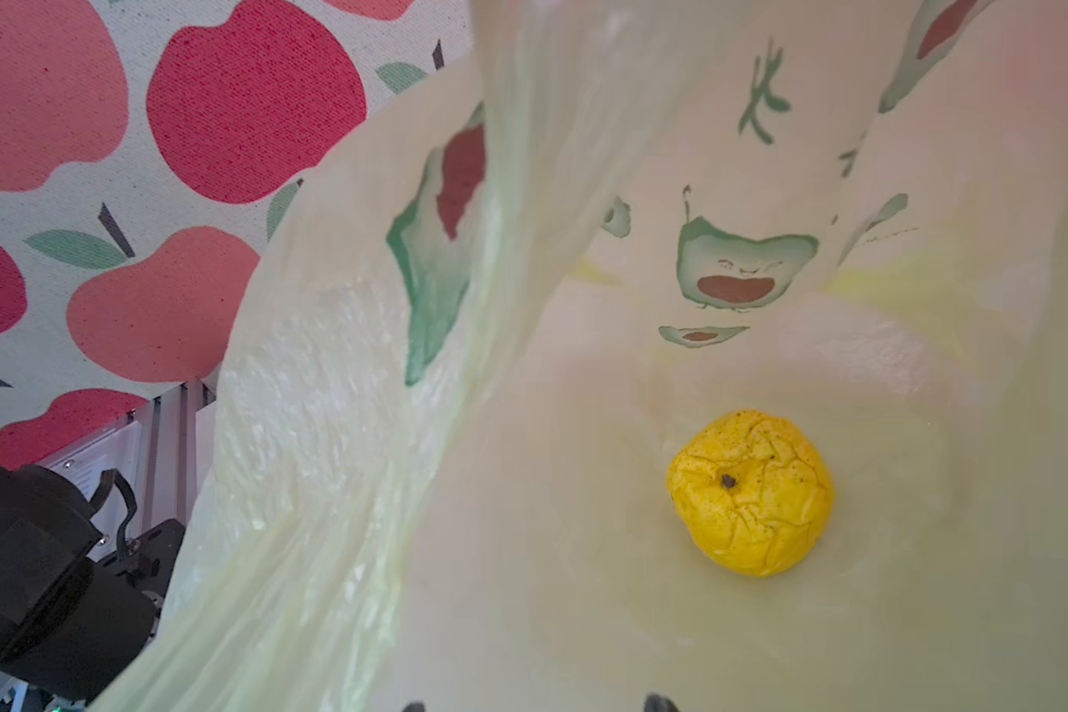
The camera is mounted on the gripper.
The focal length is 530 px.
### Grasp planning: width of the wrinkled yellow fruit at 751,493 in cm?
6.7

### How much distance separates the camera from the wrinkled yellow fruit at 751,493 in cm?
23.2

